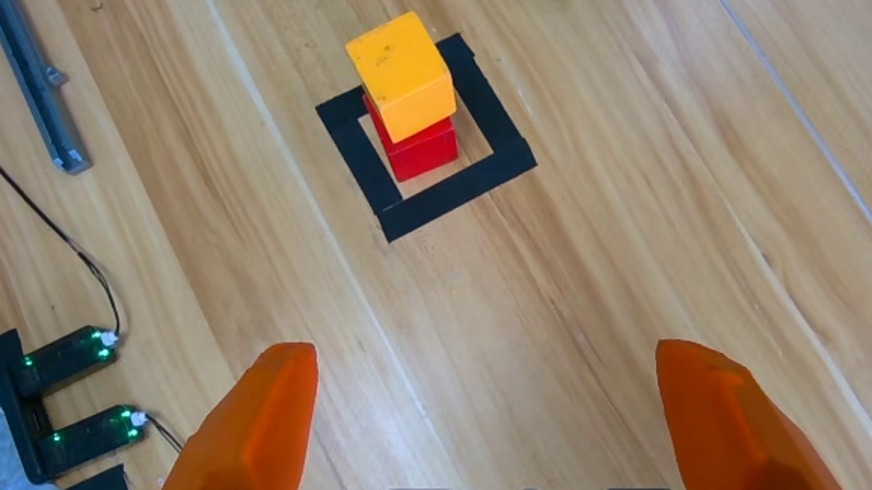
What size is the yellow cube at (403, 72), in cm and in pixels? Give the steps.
Physical size: about 5.1 cm
Edge pixels: (380, 27), (430, 123)
Size in the image = sqrt((430 - 380)^2 + (123 - 27)^2) = 108 px
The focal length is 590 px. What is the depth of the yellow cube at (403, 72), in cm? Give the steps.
Distance = focal length * physical size / size in the image = 590 * 5.1 / 108 = 27.9 cm
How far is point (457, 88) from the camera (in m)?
0.369
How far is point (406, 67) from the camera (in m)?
0.287
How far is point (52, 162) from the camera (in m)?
0.375
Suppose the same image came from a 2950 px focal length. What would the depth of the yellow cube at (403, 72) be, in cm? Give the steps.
Distance = focal length * physical size / size in the image = 2950 * 5.1 / 108 = 139.3 cm
